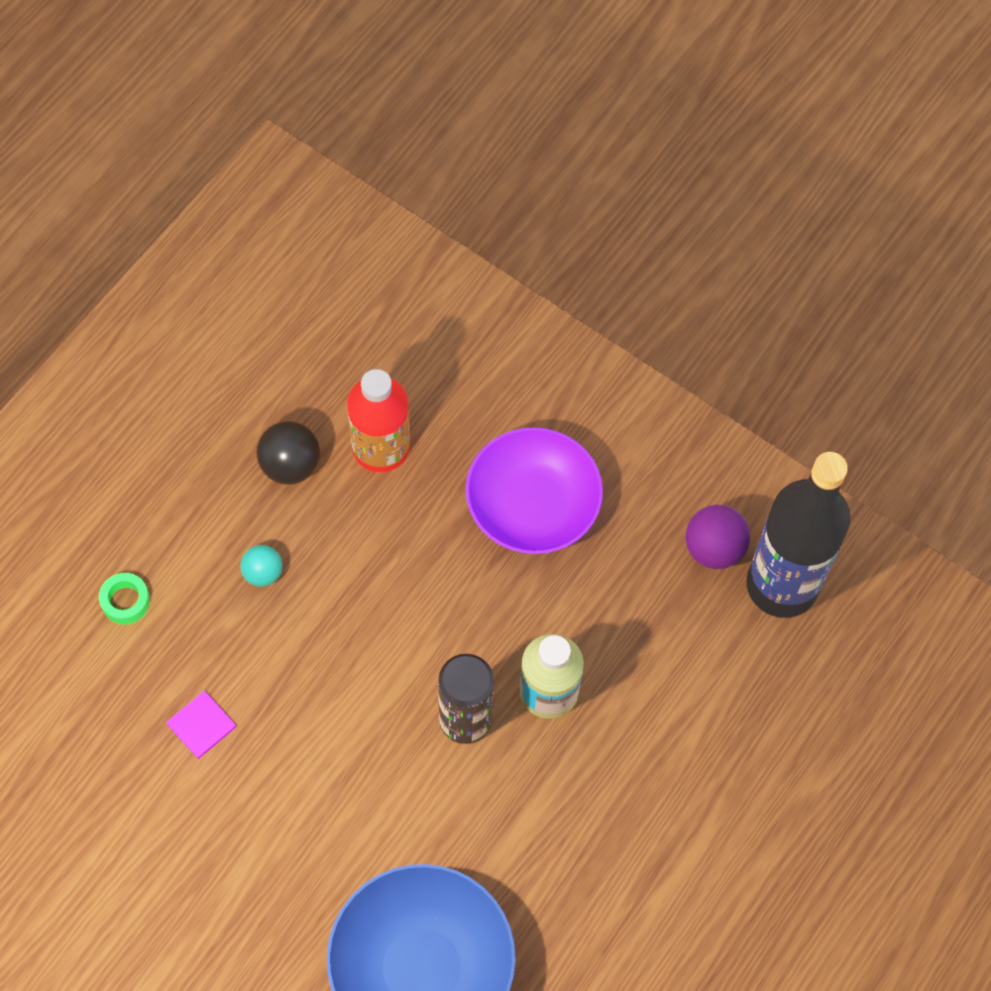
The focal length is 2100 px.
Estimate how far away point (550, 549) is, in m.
2.16
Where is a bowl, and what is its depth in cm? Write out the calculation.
Location: (534, 491)
Endpoints: (466, 491), (602, 491)
Size in pixels = 602 - 466 = 136 px
Physical size ≈ 14.2 cm
Distance from the camera = focal length * physical size / size in pixels = 2100 * 14.2 / 136 = 219.3 cm
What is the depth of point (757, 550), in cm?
210.6
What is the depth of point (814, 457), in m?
3.02
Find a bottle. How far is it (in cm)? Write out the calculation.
Location: (551, 676)
Endpoints: (521, 672), (580, 680)
Size in pixels = sqrt((580 - 521)^2 + (680 - 672)^2) = 60 px
Physical size ≈ 5.8 cm
Distance from the camera = focal length * physical size / size in pixels = 2100 * 5.8 / 60 = 203.0 cm
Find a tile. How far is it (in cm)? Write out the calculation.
Location: (201, 724)
Endpoints: (182, 740), (219, 709)
Size in pixels = sqrt((219 - 182)^2 + (740 - 709)^2) = 48 px
Physical size ≈ 4.8 cm
Distance from the camera = focal length * physical size / size in pixels = 2100 * 4.8 / 48 = 210.0 cm
